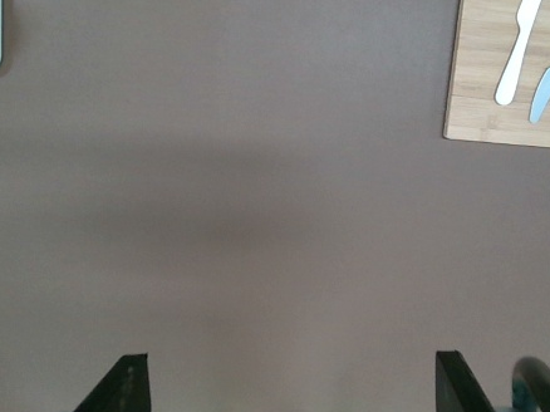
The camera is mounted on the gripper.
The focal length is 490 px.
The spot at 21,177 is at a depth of 26.4 inches.
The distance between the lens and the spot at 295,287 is 26.9 inches.
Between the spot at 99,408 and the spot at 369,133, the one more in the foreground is the spot at 99,408.
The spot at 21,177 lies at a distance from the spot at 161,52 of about 9.9 inches.
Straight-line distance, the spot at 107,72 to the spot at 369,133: 13.5 inches.
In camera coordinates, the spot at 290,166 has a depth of 25.2 inches.
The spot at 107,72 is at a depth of 24.7 inches.
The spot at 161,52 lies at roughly 24.3 inches from the camera.
